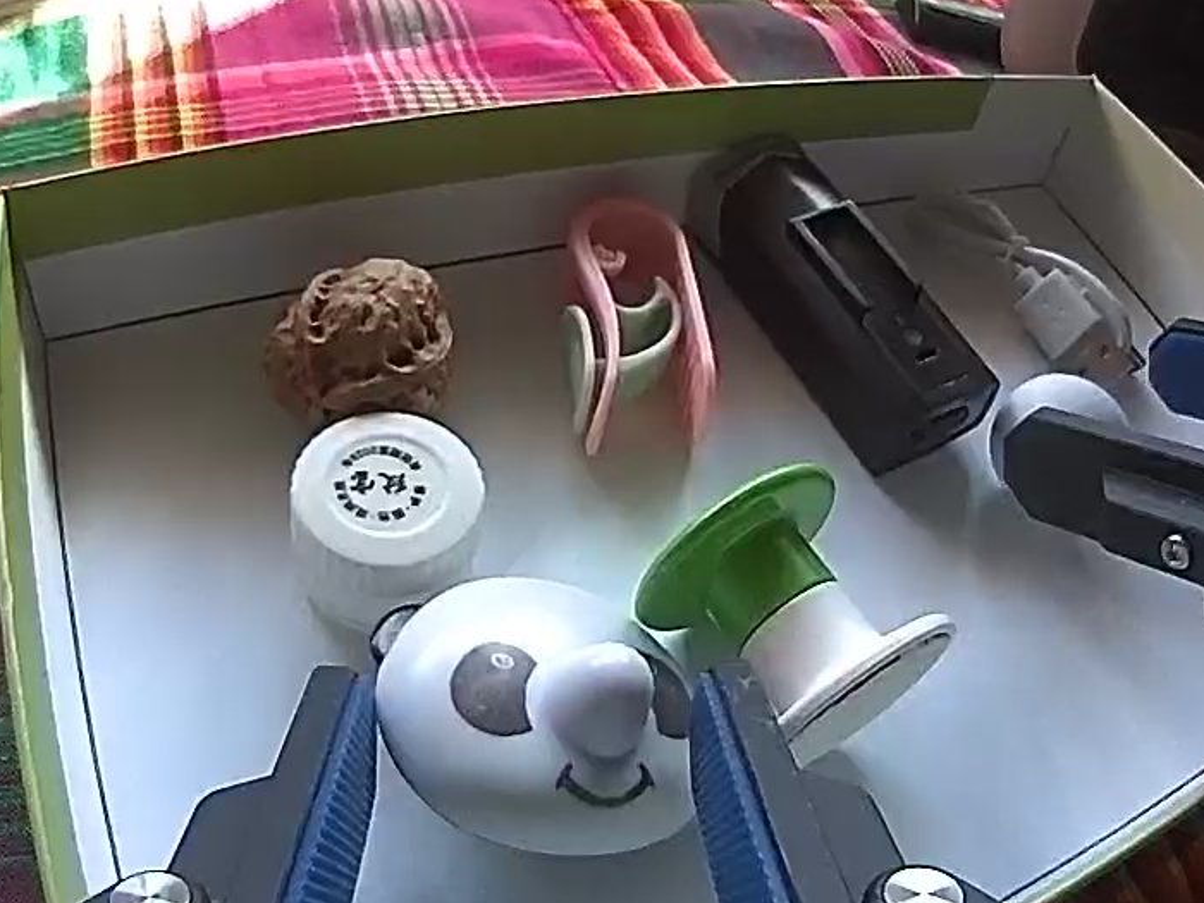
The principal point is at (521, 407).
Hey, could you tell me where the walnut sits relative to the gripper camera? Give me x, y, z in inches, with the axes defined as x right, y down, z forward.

-1.0, -0.5, 5.9

